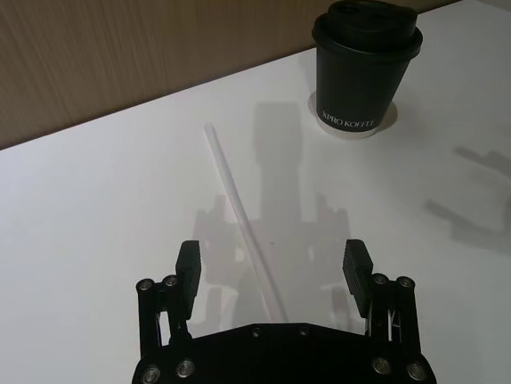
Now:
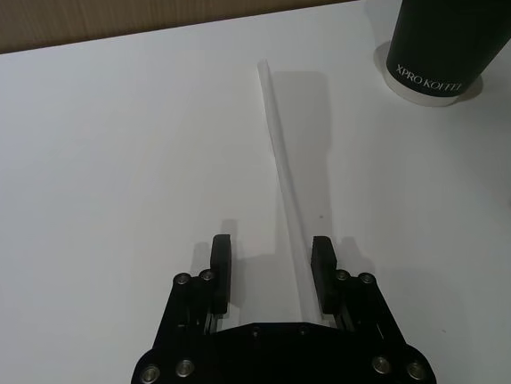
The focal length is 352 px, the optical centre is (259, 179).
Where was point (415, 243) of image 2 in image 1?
hidden
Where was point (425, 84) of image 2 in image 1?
[346, 124]
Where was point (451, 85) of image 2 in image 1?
[366, 123]
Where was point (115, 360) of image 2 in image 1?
hidden
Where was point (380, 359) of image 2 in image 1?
on the gripper
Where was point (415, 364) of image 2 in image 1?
on the gripper
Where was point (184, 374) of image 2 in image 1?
on the gripper
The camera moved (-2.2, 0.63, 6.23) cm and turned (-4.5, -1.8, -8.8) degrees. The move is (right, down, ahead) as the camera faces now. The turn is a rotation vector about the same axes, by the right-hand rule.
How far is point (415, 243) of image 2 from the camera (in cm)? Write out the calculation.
Match in image 1: hidden, so can't triangulate
Estimated depth ≈ 18.4 cm
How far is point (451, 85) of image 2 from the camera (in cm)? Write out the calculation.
Match in image 1: (366, 123)
Lens distortion: small
Corrected for the turn = (366, 123) rotated by (4.5, 1.8, 8.8) degrees = (389, 112)
Parallax in x = 389 - 451 = -62 px
Pixels from centre = 389 - 259 = 130 px
Depth = (focal length * move right - pixels from centre * move ahead) / parallax = (352 * (-2.2) - 130 * 6.23) / (-62) = (-774.4 - 809.9) / (-62) = -1584.3 / (-62) = 25.6 cm
